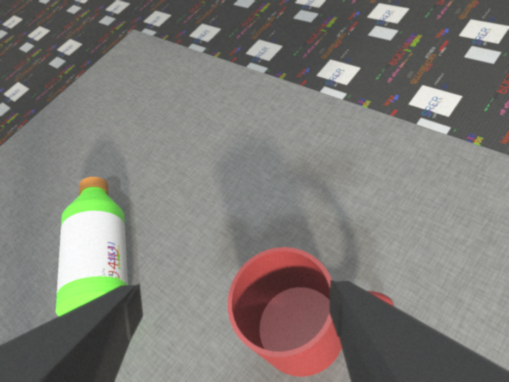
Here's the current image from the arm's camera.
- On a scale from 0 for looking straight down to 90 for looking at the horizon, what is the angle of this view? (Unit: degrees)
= 37
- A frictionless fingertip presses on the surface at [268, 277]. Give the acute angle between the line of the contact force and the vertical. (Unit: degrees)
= 90
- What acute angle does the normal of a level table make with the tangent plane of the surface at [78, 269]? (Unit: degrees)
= 80
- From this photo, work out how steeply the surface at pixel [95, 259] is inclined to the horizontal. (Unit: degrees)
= 37
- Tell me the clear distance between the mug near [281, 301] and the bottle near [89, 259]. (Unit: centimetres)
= 12
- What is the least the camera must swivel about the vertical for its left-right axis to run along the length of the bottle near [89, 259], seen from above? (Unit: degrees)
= 75
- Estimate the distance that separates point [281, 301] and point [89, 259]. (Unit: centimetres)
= 17
